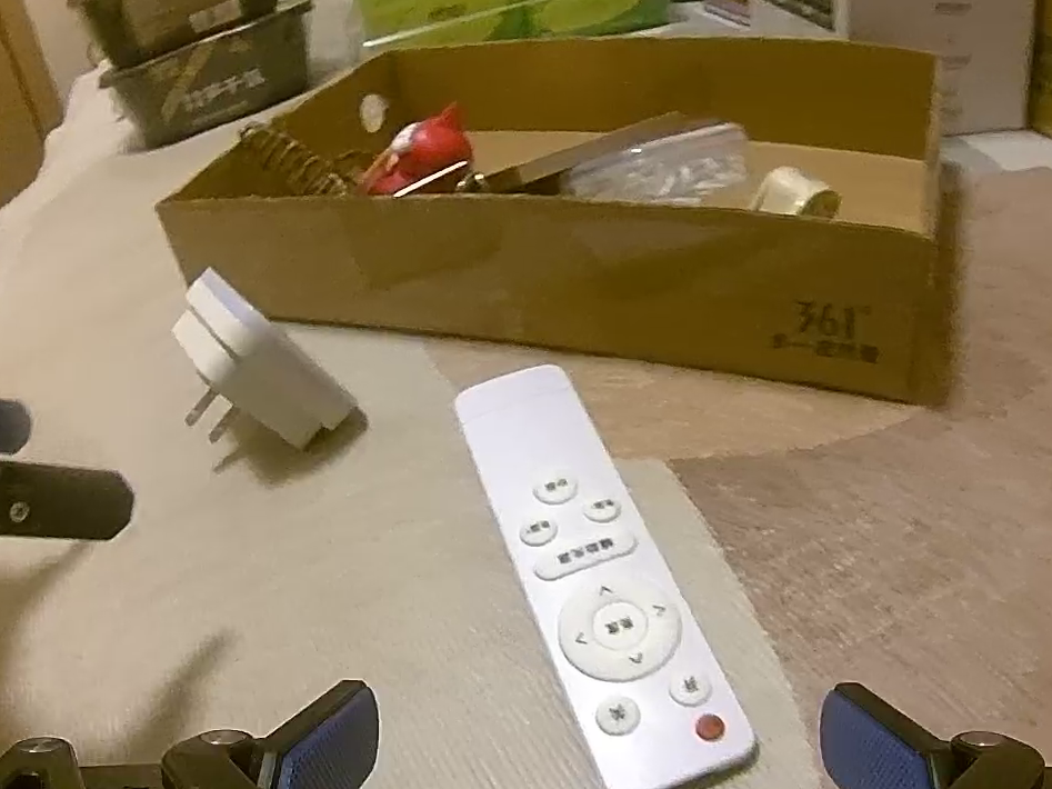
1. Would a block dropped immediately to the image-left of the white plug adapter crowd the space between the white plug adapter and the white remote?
No
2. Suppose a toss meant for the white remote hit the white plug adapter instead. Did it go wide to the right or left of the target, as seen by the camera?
Left
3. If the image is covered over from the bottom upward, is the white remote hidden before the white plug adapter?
Yes
